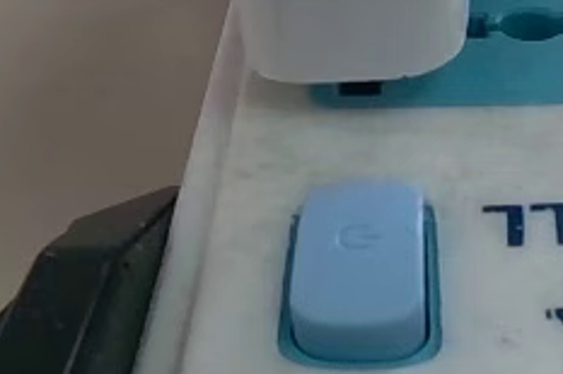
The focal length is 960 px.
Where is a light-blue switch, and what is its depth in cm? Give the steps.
Pixel: (358, 244)
Opposite edges: (291, 272), (426, 272)
Apparent span = 426 − 291 = 135 px
Actual span ≈ 1.1 cm
Depth = focal length × actual span / apparent span = 960 × 1.1 / 135 = 7.8 cm
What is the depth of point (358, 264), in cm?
7.6
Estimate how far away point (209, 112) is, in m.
0.102
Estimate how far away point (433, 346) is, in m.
0.074
